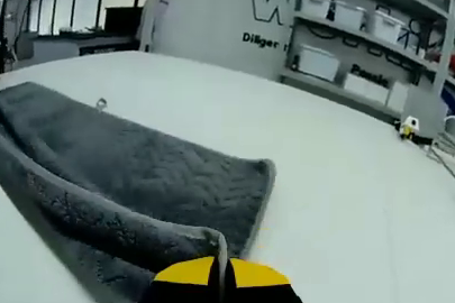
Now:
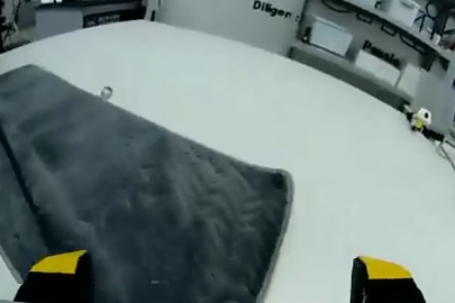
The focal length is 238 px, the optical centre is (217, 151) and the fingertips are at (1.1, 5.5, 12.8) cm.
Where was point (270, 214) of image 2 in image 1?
[254, 191]
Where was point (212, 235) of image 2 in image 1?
[197, 206]
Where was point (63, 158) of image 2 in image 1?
[63, 148]
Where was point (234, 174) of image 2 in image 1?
[219, 162]
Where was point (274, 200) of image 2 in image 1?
[257, 181]
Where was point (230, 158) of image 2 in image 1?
[216, 152]
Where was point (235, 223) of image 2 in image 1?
[220, 197]
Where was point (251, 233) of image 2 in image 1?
[235, 205]
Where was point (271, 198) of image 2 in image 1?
[254, 179]
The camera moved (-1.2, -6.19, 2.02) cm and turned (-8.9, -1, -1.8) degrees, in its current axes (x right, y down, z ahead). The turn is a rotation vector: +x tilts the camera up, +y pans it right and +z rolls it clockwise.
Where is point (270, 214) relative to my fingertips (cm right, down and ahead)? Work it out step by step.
Match in image 1: (254, 191)
Lens distortion: small
Without the rotation = (254, 191) rotated by (8.9, 1, 1.8) degrees = (257, 155)
Shift in y = 155 - 214 = -59 px
Pixels from centre = 155 - 151 = 4 px
Depth = (focal length * move down - pixels from centre * move ahead) / shift = (238 * (-6.19) - 4 * 2.02) / (-59) = (-1473.22 - 8.08) / (-59) = -1481.3 / (-59) = 25.1 cm
Right of the camera: about 5.8 cm
Down from the camera: about 7.0 cm
Offset = (right, down, depth) - fingertips = (5.8, 7.0, 25.1) - (1.1, 5.5, 12.8) = (4.7, 1.5, 12.3) cm
Is that point where the fingertips would close? no
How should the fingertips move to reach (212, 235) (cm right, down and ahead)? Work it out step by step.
Match in image 1: (197, 206)
Lens distortion: small
Without the rotation = (197, 206) rotated by (8.9, 1, 1.8) degrees = (200, 167)
Shift in y = 167 - 235 = -68 px
Pixels from centre = 167 - 151 = 16 px
Depth = (focal length * move down - pixels from centre * move ahead) / shift = (238 * (-6.19) - 16 * 2.02) / (-68) = (-1473.22 - 32.32) / (-68) = -1505.54 / (-68) = 22.1 cm
Right of the camera: about -0.4 cm
Down from the camera: about 8.2 cm
Offset = (right, down, depth) - fingertips = (-0.4, 8.2, 22.1) - (1.1, 5.5, 12.8) = (-1.5, 2.7, 9.3) cm
Is that point where the fingertips would close? no
